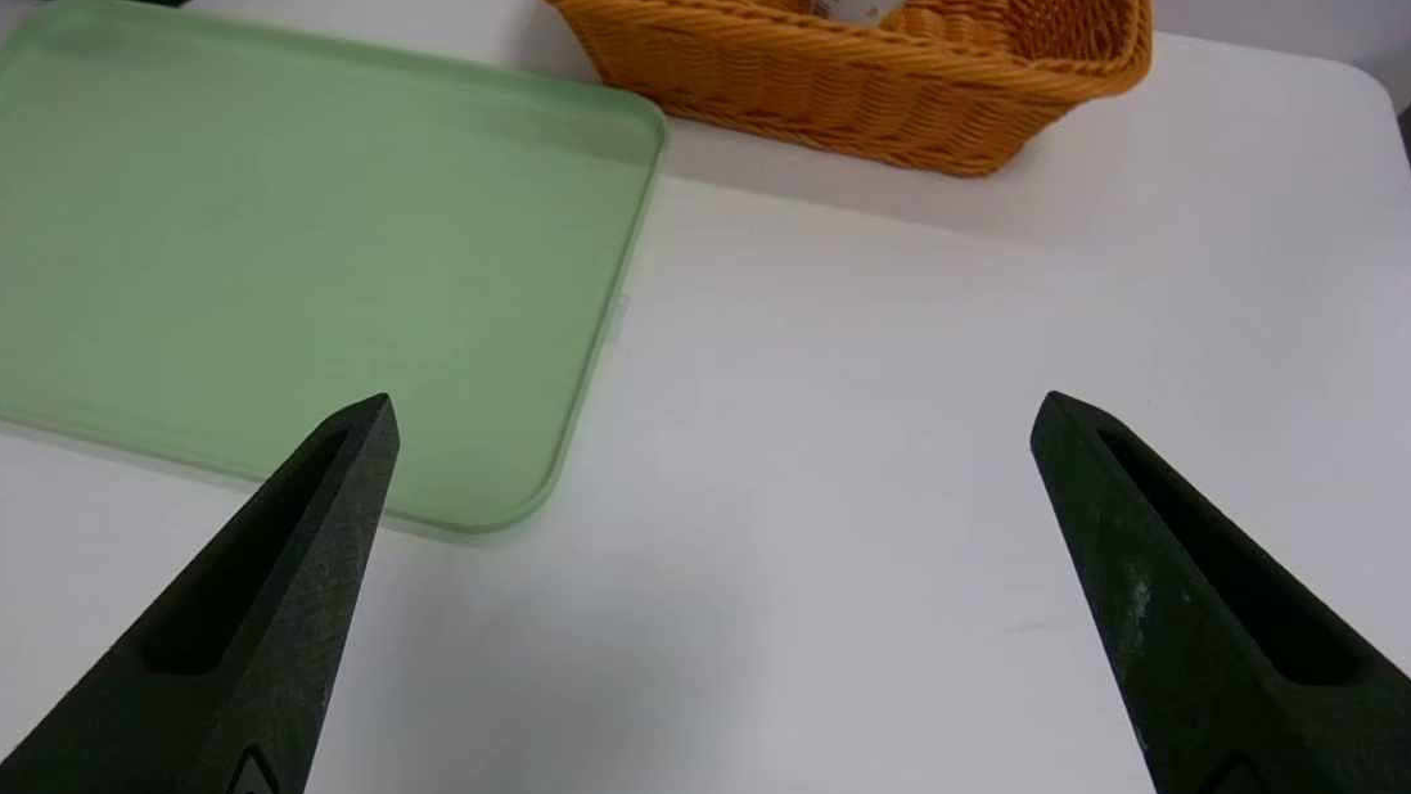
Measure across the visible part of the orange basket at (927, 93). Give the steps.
Actual size ≈ 25.7 cm
Edge pixels: (604, 82), (1137, 82)
Apparent size = 1137 − 604 = 533 px
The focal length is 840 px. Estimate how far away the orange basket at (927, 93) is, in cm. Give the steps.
Depth = focal length × actual size ÷ apparent size = 840 × 25.7 ÷ 533 = 40.5 cm
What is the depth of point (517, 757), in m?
0.301
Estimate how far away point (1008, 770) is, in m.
0.302
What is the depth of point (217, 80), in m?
0.464
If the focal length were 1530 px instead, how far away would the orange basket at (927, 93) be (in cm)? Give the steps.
Depth = focal length × actual size ÷ apparent size = 1530 × 25.7 ÷ 533 = 73.8 cm
